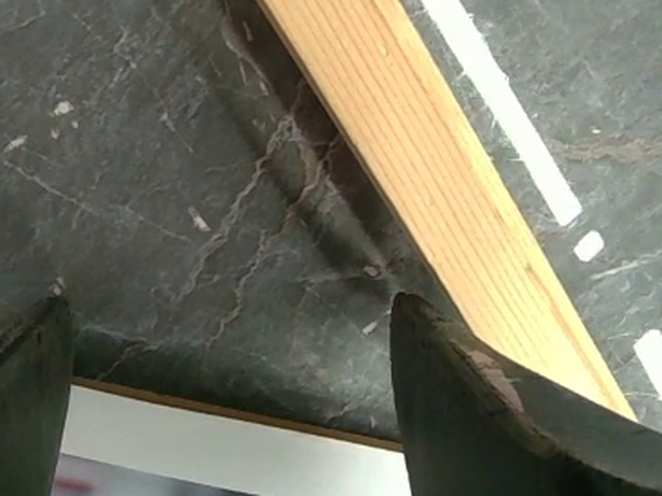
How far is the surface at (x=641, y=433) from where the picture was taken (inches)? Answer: 3.5 inches
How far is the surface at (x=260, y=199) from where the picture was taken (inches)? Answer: 5.7 inches
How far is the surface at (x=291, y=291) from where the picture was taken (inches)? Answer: 6.1 inches
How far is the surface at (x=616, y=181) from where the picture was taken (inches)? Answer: 6.2 inches
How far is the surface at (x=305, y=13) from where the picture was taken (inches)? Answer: 4.5 inches
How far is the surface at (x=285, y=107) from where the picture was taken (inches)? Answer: 5.5 inches
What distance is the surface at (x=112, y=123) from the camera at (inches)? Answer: 5.4 inches
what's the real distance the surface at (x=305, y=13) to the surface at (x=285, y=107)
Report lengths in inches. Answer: 1.1 inches
